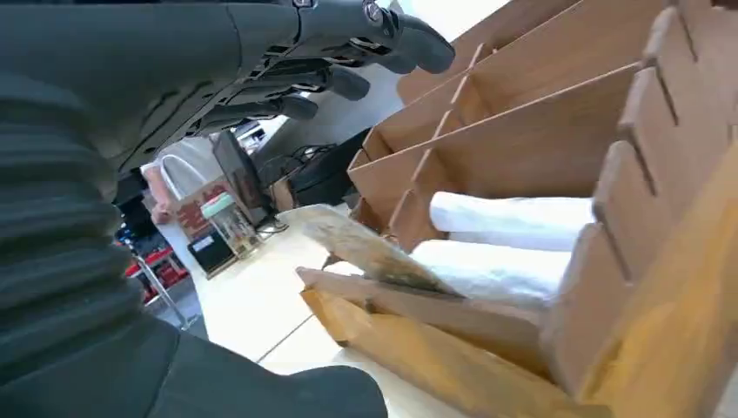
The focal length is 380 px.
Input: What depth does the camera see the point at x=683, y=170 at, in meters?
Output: 0.110 meters
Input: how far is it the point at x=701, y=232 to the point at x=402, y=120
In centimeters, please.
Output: 18.9 centimeters
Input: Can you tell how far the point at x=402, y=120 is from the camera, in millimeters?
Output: 267 millimeters
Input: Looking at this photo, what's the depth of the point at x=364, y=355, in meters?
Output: 0.242 meters
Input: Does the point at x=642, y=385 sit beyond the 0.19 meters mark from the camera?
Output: No
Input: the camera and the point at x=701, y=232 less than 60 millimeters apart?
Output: No
